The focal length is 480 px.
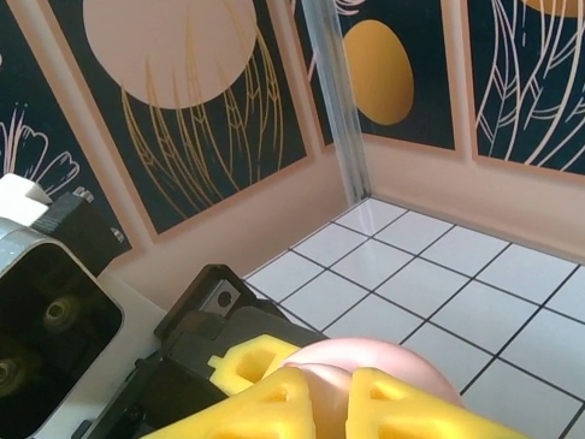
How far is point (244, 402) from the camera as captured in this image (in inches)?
3.05

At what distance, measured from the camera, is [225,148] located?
79.3 cm

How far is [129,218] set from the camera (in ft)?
2.388

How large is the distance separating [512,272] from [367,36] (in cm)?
43.7

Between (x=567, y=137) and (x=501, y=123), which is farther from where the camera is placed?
(x=501, y=123)

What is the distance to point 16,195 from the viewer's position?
143mm

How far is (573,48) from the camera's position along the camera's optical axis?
1.722ft

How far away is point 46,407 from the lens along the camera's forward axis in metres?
0.121

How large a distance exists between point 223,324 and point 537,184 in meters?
0.623

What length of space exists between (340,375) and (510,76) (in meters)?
0.619

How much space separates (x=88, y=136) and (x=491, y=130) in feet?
1.857

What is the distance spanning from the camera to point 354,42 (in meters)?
0.807

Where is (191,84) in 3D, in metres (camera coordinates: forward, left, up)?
(0.733, 0.152, 0.205)

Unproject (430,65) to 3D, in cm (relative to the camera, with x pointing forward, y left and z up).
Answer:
(70.2, -20.7, 23.1)

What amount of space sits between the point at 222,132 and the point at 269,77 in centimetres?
12.5

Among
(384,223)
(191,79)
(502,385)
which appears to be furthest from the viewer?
(384,223)

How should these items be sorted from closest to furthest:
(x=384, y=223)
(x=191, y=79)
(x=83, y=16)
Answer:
(x=83, y=16) → (x=191, y=79) → (x=384, y=223)

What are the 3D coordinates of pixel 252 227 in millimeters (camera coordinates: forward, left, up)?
(857, 71, -15)

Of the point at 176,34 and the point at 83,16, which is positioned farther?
the point at 176,34

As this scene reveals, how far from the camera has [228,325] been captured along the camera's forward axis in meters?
0.149

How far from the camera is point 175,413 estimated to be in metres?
0.148

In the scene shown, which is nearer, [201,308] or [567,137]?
[201,308]

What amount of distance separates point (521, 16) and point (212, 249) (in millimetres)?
572
